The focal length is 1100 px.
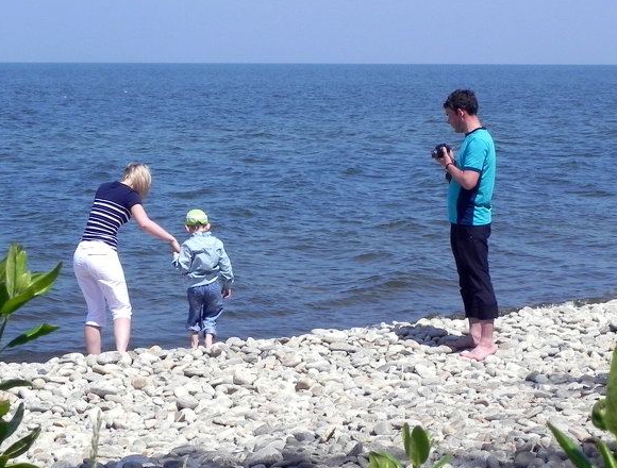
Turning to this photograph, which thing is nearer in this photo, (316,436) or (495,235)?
(316,436)

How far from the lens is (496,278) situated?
47.8 feet

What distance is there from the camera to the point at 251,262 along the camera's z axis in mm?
15624

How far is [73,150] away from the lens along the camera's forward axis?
35.4 meters

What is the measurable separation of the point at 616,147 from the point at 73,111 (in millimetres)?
33318

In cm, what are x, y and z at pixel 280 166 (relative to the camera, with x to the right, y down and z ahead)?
(-77, -184, 2993)

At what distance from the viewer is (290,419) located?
268 inches

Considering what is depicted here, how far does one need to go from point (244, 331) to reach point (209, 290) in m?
2.29

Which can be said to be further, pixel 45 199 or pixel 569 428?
pixel 45 199

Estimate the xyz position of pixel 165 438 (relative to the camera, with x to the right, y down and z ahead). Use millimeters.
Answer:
(-828, 1185, 6342)

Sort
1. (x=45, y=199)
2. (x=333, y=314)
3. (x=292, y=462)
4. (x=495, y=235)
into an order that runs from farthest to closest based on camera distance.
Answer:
(x=45, y=199), (x=495, y=235), (x=333, y=314), (x=292, y=462)

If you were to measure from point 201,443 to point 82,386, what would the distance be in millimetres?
1937

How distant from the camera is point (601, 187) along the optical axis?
938 inches

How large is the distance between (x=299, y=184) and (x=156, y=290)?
12.1m

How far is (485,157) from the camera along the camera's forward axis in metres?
7.98

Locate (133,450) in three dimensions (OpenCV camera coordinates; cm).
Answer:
(-94, 116, 589)

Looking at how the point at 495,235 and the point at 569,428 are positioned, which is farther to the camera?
the point at 495,235

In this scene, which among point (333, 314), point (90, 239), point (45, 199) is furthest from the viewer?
point (45, 199)

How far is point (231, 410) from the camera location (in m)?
7.15

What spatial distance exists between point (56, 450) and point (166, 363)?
2.44 metres

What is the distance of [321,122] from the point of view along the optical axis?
165 feet

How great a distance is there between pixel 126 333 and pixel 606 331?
169 inches

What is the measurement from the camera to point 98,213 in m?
8.64
